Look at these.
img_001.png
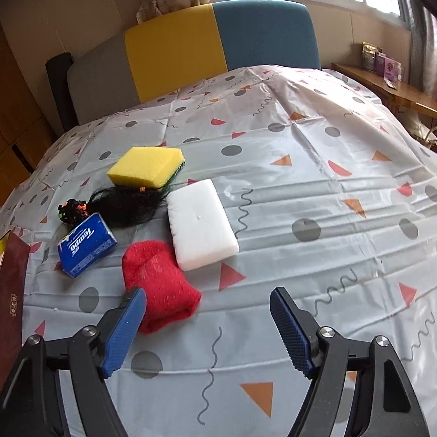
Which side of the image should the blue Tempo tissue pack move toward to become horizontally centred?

right

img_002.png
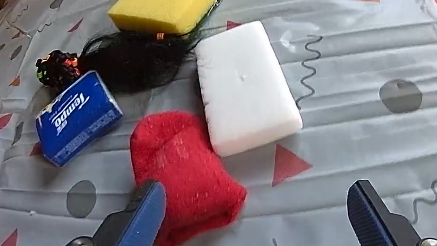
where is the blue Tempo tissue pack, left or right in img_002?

left

